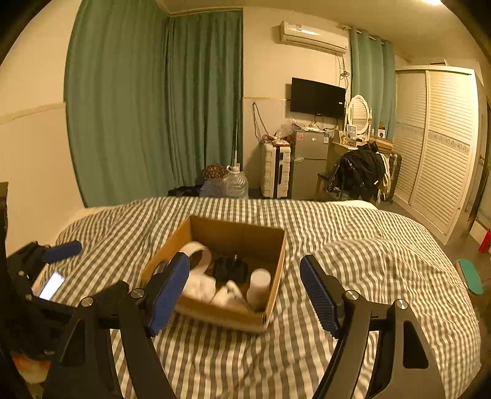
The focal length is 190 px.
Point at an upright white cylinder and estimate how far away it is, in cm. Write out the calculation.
Location: (259, 283)
Edge pixels: (248, 287), (269, 291)
Size in the image = √((269 − 248)² + (291 − 287)²) = 21 px
Actual size ≈ 3.4 cm
Distance = focal length × actual size ÷ size in the image = 190 × 3.4 ÷ 21 = 30.8 cm
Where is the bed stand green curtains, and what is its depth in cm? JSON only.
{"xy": [153, 107], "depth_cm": 161.7}
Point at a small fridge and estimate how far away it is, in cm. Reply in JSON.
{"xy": [310, 162], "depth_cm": 196.4}
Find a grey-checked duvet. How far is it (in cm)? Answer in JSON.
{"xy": [337, 233], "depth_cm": 52.7}
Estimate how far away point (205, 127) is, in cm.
221.1
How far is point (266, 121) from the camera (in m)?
2.11
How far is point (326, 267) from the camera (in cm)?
36.8
